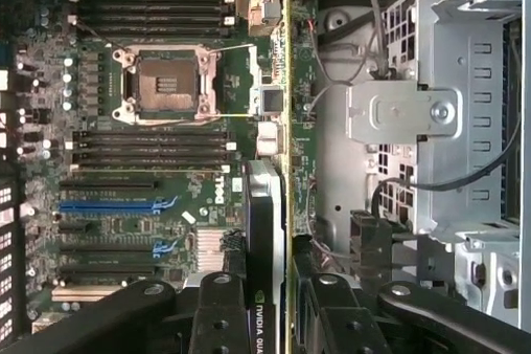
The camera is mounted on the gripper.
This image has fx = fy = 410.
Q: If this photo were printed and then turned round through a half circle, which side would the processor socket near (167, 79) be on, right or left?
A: right
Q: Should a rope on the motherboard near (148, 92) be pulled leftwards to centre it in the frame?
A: no
